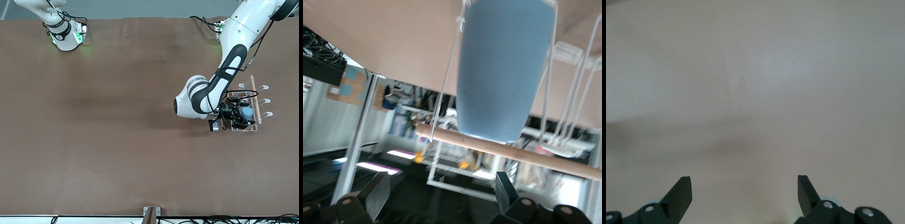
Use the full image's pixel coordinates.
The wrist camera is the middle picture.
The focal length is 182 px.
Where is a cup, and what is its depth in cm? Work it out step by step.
Location: (504, 70)
Endpoints: (459, 61), (541, 74)
Span in pixels = sqrt((541 - 459)**2 + (74 - 61)**2) = 83 px
Physical span ~ 9.0 cm
Depth = focal length * physical span / span in pixels = 182 * 9.0 / 83 = 19.7 cm
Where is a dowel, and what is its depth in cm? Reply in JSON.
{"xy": [480, 145], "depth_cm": 19.5}
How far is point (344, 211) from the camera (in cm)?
9.5
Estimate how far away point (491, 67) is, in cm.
18.4
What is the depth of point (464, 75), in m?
0.200
